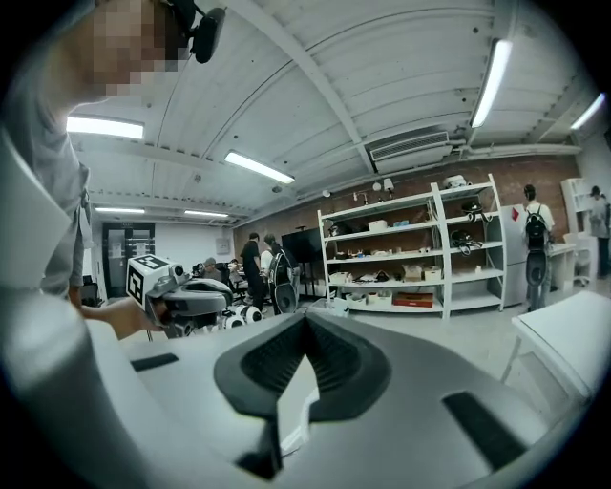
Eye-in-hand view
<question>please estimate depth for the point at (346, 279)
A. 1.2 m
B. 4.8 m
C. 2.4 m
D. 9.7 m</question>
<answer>C</answer>
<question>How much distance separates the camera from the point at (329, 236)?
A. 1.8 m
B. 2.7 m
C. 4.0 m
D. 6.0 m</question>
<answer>B</answer>
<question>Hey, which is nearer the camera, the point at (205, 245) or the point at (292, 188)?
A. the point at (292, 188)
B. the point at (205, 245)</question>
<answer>A</answer>
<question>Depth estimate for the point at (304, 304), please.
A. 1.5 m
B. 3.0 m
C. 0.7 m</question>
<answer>B</answer>
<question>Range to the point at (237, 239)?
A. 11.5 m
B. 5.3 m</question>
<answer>B</answer>
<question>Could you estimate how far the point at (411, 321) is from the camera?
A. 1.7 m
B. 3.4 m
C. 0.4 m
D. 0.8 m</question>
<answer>A</answer>
